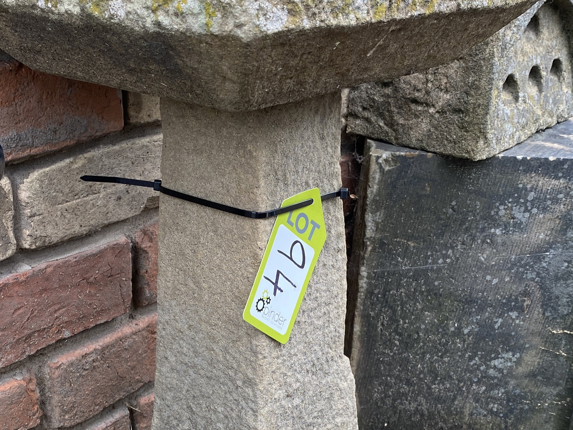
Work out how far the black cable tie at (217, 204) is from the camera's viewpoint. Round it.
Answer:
Roughly 31 inches
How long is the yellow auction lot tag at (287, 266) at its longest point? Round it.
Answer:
Roughly 4 inches
